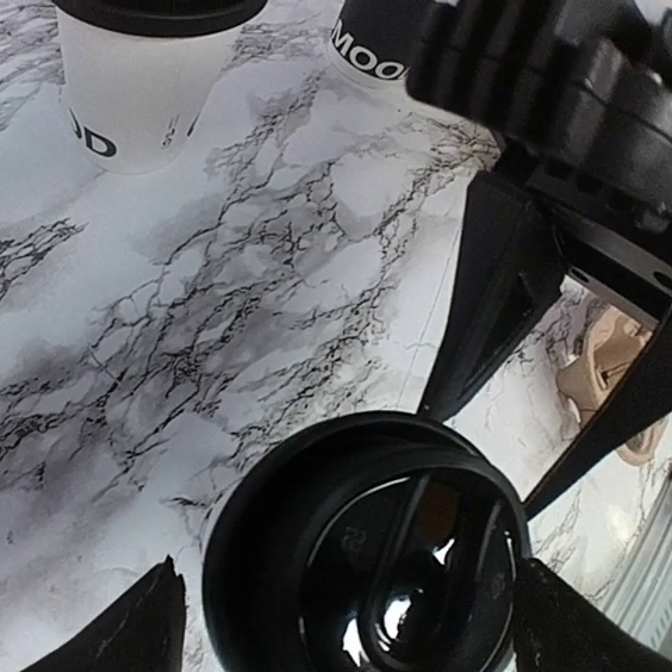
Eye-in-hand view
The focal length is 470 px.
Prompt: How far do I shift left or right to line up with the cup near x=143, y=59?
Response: left by 2.8 in

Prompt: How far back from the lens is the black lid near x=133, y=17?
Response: about 4.5 in

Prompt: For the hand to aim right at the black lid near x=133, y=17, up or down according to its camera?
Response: up

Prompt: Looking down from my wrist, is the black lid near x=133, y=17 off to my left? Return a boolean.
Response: true

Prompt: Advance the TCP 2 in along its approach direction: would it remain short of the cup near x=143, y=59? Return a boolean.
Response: true

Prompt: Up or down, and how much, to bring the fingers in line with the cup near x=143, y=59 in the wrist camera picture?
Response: up by 4.8 in

